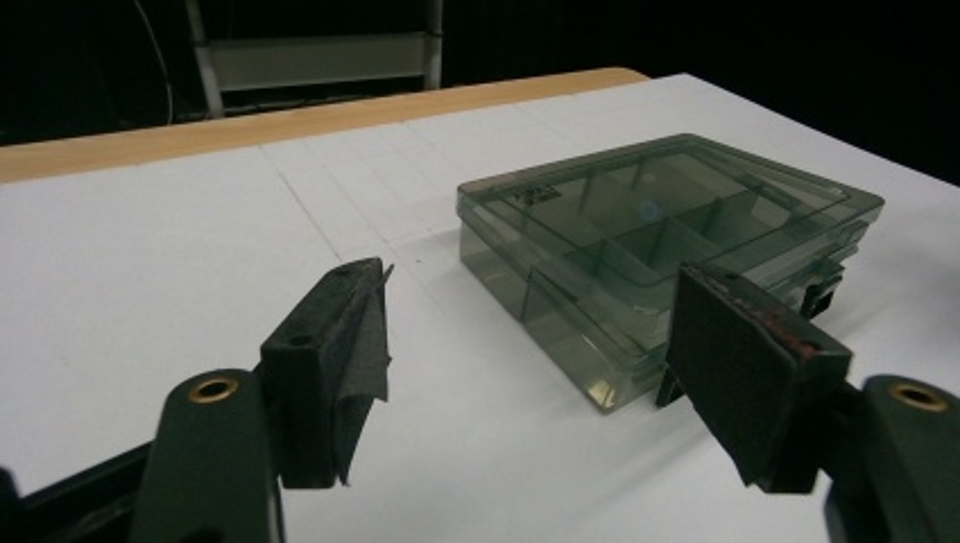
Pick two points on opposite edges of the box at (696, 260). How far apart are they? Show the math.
True size ≈ 19.7 cm
Edge pixels: (504, 304), (870, 222)
Apparent size = √((870 − 504)² + (304 − 222)²) = 375 px
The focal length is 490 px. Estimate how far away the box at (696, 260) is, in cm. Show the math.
Distance = focal length × true size ÷ apparent size = 490 × 19.7 ÷ 375 = 25.7 cm
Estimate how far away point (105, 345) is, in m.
0.22
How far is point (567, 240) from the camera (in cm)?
24.1
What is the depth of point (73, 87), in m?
1.27
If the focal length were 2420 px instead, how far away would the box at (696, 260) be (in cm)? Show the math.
Distance = focal length × true size ÷ apparent size = 2420 × 19.7 ÷ 375 = 127.1 cm
